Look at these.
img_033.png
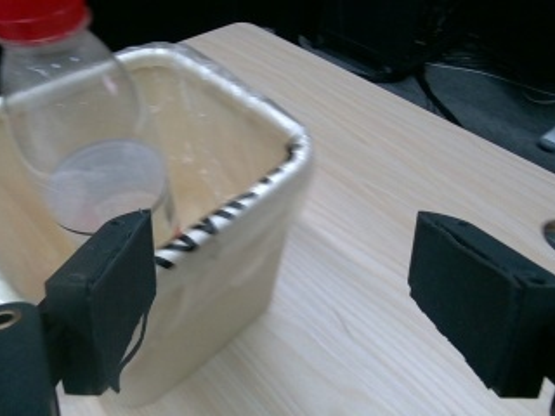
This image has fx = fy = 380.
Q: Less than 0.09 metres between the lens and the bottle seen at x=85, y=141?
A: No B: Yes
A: A
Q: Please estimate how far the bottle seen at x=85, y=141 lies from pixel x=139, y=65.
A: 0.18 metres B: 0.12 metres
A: B
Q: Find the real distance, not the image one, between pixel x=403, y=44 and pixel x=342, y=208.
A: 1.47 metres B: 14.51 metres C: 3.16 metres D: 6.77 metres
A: A
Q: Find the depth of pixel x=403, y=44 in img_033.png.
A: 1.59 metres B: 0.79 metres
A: A
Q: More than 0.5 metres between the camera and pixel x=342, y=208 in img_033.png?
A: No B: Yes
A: A
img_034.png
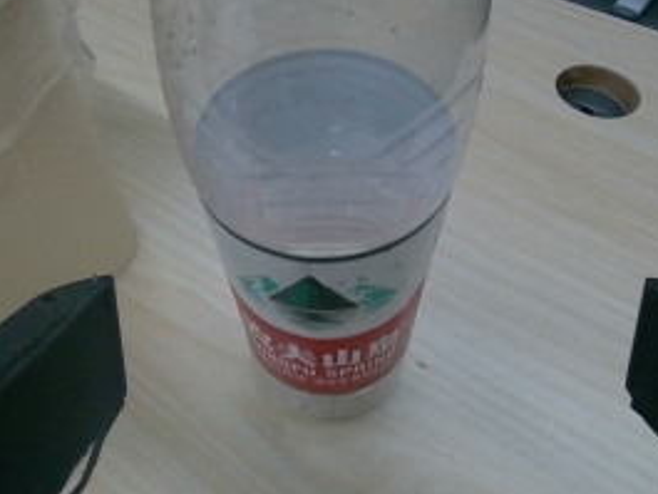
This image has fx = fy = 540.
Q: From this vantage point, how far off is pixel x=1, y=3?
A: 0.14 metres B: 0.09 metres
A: A
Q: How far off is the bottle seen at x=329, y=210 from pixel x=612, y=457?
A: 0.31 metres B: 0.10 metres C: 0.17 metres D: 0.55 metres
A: C
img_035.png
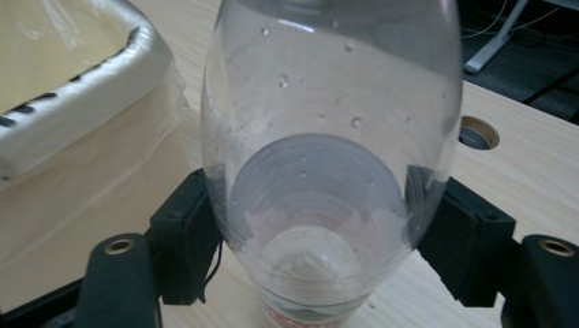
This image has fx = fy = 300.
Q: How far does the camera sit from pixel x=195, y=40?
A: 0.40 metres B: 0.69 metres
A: A
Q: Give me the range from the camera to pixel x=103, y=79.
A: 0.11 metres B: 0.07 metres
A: A
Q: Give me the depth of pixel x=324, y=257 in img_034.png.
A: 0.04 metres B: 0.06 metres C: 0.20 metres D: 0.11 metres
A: D
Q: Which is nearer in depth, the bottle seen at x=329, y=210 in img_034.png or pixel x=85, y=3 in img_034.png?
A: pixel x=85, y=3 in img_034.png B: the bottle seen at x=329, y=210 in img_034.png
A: B
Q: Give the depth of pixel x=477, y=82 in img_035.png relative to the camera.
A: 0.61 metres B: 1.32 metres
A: B
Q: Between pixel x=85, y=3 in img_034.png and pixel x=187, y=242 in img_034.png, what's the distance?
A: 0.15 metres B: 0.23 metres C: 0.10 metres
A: B
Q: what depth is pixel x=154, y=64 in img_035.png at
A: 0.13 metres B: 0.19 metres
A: A
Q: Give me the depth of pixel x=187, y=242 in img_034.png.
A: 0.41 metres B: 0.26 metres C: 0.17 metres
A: B
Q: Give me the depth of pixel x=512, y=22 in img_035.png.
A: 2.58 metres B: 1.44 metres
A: B
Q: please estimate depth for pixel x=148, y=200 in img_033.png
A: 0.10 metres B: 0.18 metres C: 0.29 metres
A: B
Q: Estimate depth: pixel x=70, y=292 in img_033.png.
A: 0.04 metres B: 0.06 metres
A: B
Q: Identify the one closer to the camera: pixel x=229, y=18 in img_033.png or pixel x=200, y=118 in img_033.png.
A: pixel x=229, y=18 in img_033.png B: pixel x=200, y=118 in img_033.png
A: B
